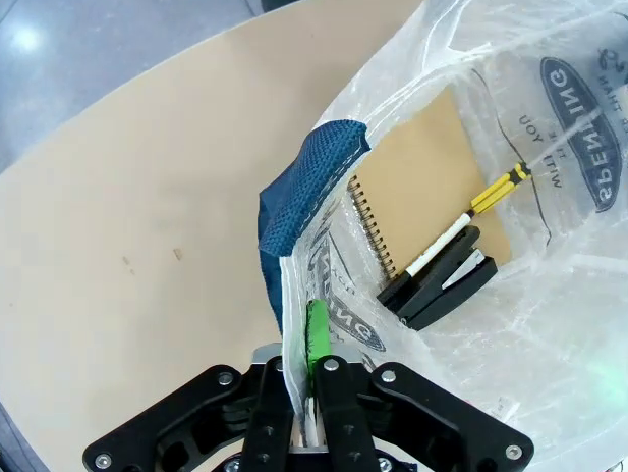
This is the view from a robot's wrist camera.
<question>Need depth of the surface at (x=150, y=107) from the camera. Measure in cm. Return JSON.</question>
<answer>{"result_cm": 35}</answer>
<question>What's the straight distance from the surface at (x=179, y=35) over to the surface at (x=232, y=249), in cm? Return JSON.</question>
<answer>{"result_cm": 116}</answer>
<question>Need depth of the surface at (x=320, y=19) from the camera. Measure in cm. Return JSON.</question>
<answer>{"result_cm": 36}</answer>
